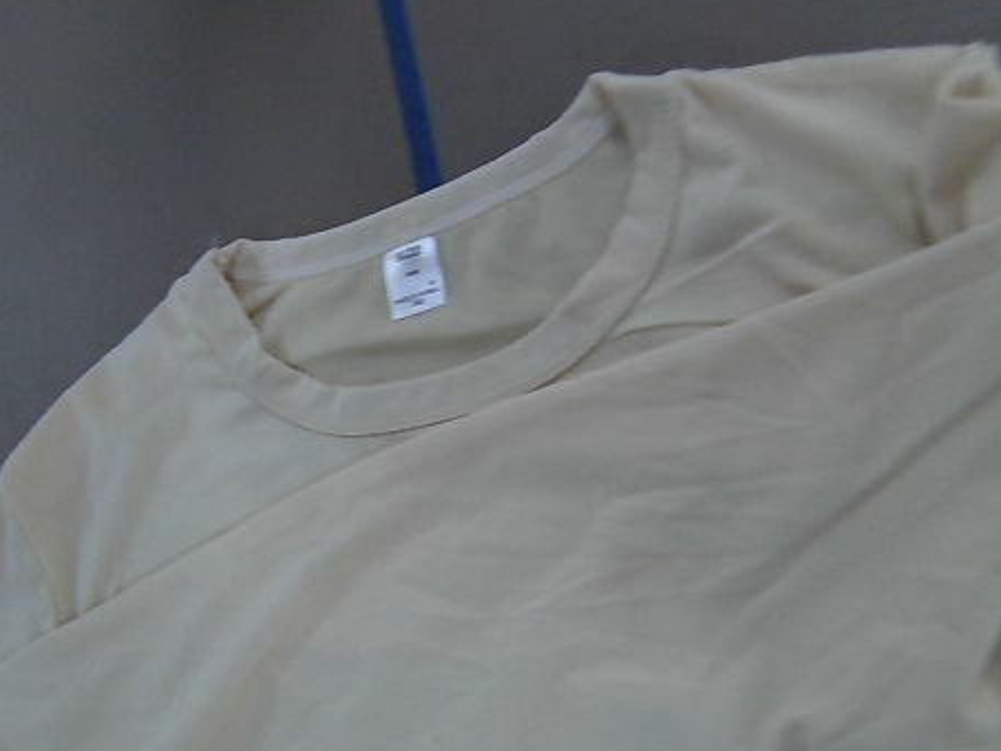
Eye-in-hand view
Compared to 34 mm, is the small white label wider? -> no
